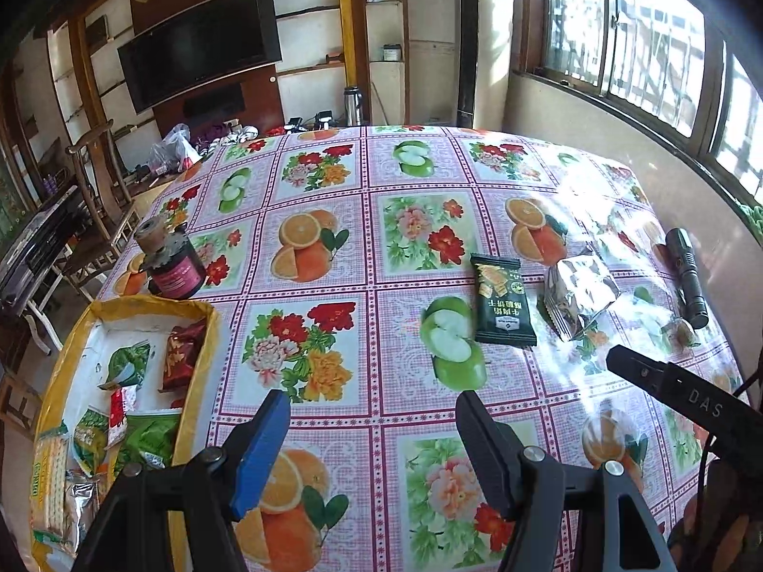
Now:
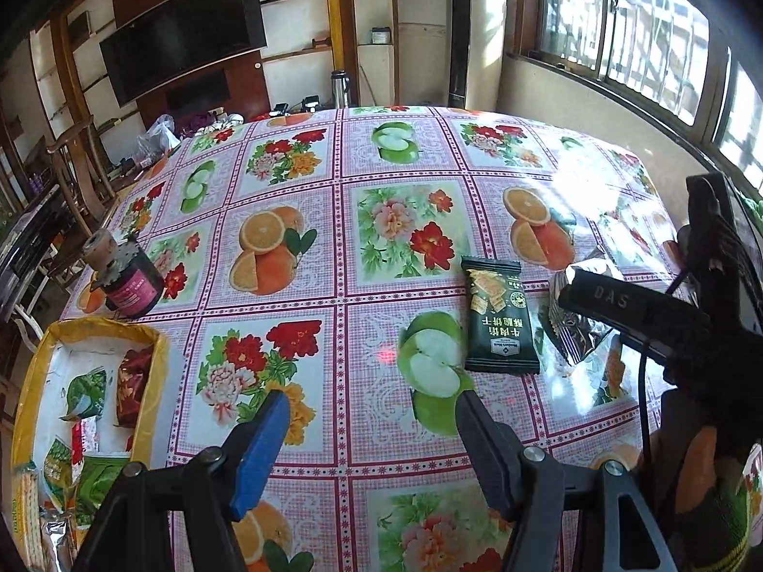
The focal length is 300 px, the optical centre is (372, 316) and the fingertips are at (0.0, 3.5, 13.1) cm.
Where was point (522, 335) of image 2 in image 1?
[522, 315]
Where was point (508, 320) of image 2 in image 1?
[509, 303]
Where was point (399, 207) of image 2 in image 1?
[419, 213]
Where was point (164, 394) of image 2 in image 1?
[214, 360]
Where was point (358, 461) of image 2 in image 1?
[389, 412]
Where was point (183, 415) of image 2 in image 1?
[229, 381]
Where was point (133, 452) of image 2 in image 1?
[185, 407]
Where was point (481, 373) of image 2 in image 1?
[488, 344]
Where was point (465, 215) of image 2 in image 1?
[474, 220]
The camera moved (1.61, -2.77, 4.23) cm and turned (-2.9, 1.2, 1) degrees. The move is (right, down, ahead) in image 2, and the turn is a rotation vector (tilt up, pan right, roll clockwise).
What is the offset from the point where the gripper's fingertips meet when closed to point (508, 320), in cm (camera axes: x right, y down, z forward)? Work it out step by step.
Same point in image 1: (509, 303)
Lens distortion: too large to triangulate
Depth ≈ 19.1 cm
Right of the camera ≈ 9.3 cm
Down from the camera ≈ 0.3 cm
Offset = (right, down, depth) − fingertips = (9.3, 0.3, 19.1) − (0.0, 3.5, 13.1) = (9.3, -3.2, 6.0) cm
If I closed now, would that point be between the fingertips? no
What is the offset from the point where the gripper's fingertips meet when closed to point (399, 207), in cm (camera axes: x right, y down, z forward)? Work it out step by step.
Same point in image 1: (419, 213)
Lens distortion: too large to triangulate
Depth ≈ 24.5 cm
Right of the camera ≈ 2.3 cm
Down from the camera ≈ -9.5 cm
Offset = (right, down, depth) − fingertips = (2.3, -9.5, 24.5) − (0.0, 3.5, 13.1) = (2.3, -13.0, 11.4) cm
If I closed now, would that point be between the fingertips? no
